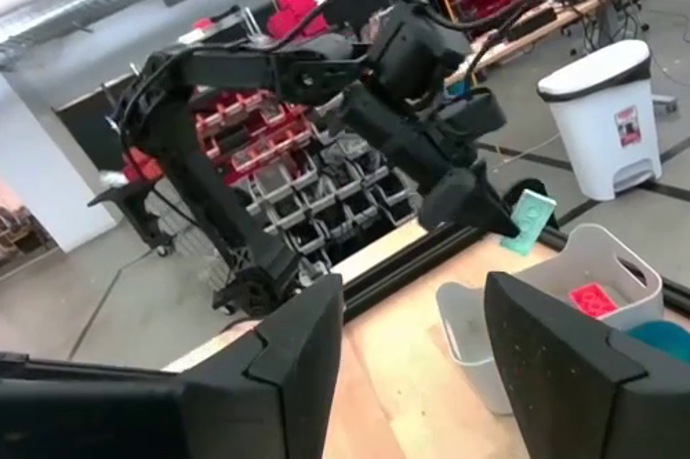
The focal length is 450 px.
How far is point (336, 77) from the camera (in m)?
0.401
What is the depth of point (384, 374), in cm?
54.6
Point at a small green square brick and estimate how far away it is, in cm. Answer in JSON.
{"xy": [534, 208], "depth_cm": 43.5}
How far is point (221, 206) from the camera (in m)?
0.583
